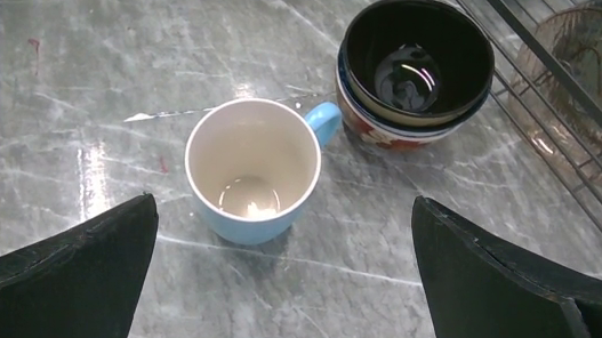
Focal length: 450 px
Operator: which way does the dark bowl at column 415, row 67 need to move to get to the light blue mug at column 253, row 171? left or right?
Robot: left
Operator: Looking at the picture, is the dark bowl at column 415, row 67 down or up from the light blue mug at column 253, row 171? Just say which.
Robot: up
